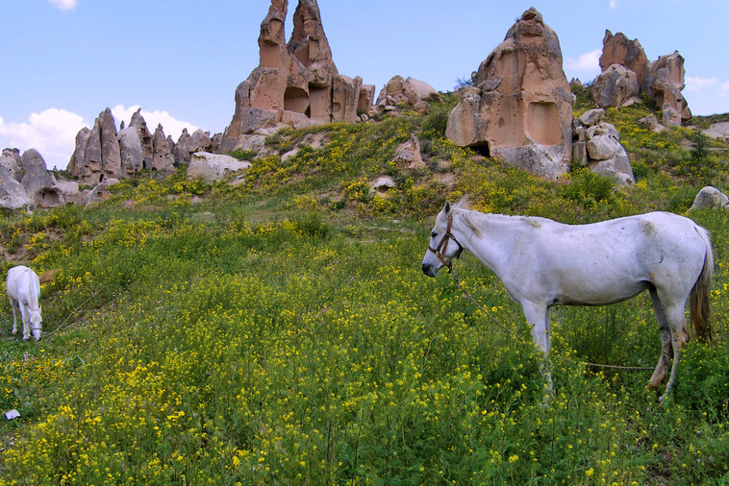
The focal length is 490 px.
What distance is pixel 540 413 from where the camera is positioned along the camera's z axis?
3.57 m

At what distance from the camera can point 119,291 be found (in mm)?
9432

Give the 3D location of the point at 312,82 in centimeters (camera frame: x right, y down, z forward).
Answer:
(-366, -1123, 3393)

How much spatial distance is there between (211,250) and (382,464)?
9409 millimetres

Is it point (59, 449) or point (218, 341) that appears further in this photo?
point (218, 341)

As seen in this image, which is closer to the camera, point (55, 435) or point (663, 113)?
point (55, 435)

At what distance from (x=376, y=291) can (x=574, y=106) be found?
3802 cm

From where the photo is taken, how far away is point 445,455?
2907 millimetres

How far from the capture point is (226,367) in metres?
4.64

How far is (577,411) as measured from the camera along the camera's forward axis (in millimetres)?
3390

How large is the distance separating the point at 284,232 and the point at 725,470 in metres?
10.7

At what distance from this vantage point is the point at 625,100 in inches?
1604

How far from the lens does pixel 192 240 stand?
12.0m

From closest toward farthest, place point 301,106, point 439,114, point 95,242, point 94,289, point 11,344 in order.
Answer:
point 11,344, point 94,289, point 95,242, point 439,114, point 301,106

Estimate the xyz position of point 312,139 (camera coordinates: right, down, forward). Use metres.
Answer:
(-2.79, -5.50, 25.90)

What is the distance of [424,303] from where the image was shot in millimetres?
6964

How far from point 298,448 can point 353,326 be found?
252cm

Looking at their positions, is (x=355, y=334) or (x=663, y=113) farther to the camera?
(x=663, y=113)

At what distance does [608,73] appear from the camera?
42.3 metres

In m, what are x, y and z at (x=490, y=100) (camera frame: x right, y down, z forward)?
(5.13, -5.80, 19.76)

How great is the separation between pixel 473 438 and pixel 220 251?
9.16m

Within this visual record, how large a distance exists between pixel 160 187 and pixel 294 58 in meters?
14.5

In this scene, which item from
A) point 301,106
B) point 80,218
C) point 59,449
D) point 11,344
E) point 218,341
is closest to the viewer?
point 59,449
